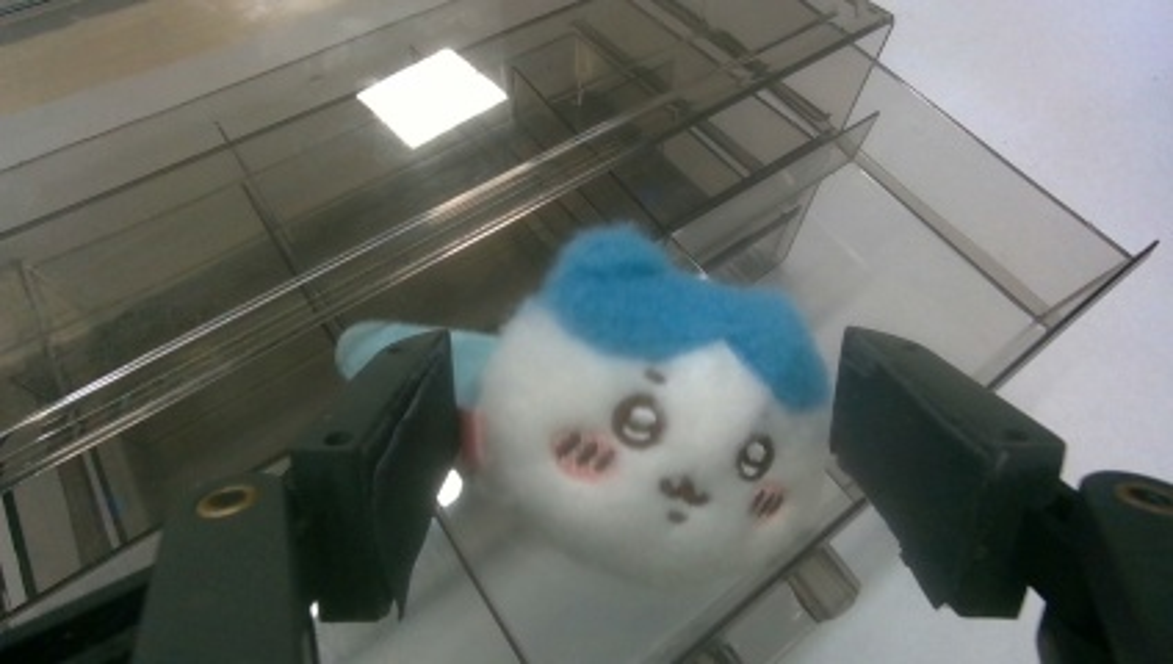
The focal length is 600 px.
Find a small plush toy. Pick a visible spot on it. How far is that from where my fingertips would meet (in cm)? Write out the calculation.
Where the fingertips would meet: at (637, 372), depth ≈ 11.4 cm
Small plush toy: at (640, 391), depth ≈ 8.0 cm
Ahead = object depth - fingertip depth = 8.0 - 11.4 = -3.4 cm
Right of the fingertips ≈ -0.2 cm
Down from the fingertips ≈ 0.0 cm
Straight-line distance = √(ahead² + right² + down²) = √((-3.4)² + (-0.2)² + 0.0²) = 3.4 cm
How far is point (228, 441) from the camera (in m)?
0.199
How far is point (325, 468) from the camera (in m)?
0.065
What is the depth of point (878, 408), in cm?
7.8
